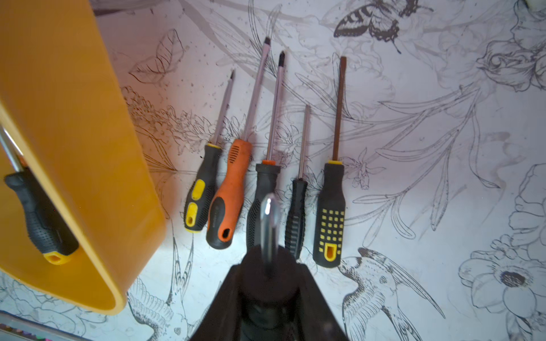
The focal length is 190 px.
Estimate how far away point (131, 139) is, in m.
0.138
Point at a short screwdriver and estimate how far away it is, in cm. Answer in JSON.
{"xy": [268, 169], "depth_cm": 18.0}
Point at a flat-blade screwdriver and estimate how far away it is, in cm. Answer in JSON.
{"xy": [294, 231], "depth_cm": 18.6}
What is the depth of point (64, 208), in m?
0.095
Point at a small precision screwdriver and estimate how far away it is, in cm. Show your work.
Position in the image: (202, 192)
Edges: (190, 231), (231, 92)
Apparent size = √((231 - 190)² + (231 - 92)²) = 145 px
Actual size ≈ 13.8 cm
Distance = focal length · actual size / apparent size = 190 · 13.8 / 145 = 18.1 cm
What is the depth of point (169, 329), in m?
0.222
